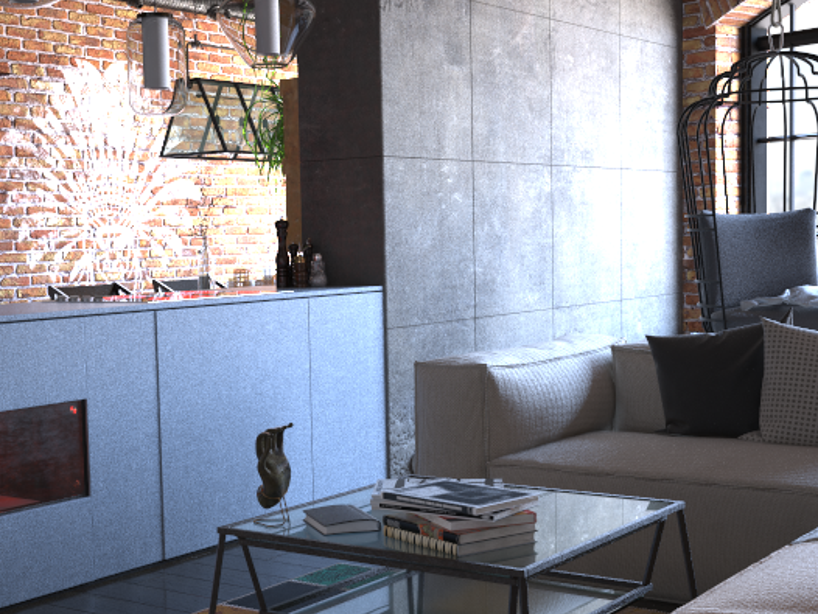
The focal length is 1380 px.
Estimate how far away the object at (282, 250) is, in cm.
548.9
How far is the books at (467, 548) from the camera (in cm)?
285.3
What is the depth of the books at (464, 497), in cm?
284.8
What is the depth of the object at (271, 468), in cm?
304.2
